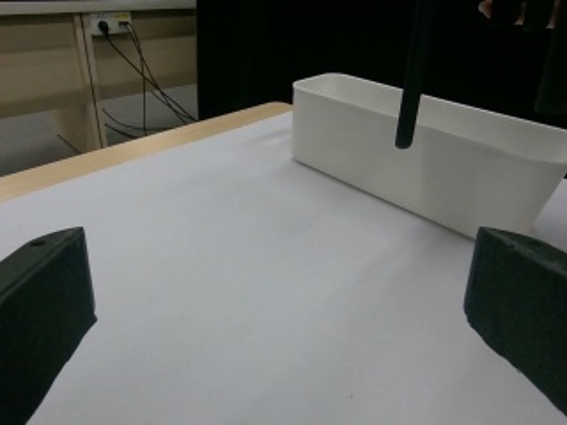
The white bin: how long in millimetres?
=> About 260 mm, I think.
